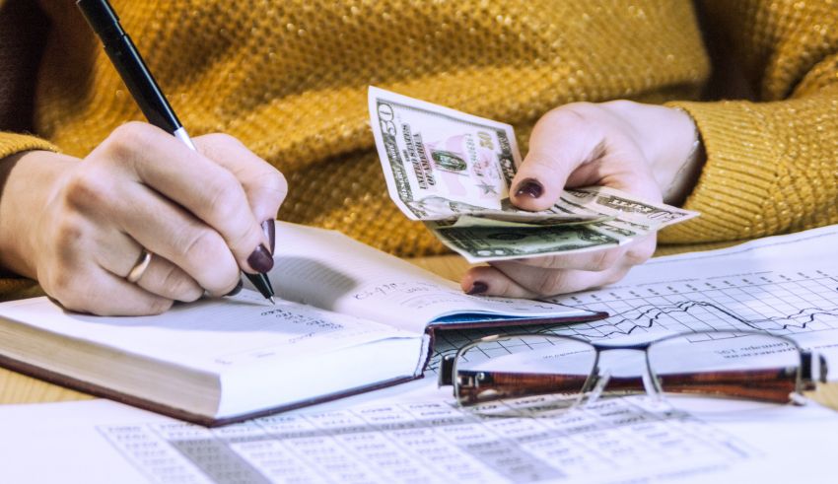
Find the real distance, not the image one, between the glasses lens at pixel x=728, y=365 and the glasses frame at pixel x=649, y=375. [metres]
Roughly 0.033 metres
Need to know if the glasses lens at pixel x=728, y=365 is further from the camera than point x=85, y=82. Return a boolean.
False
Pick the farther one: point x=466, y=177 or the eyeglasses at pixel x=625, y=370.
Point x=466, y=177
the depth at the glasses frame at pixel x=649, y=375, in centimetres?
Roughly 48.4 centimetres
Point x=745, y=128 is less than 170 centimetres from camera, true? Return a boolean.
True
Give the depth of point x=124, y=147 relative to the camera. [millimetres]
Roughly 507 millimetres
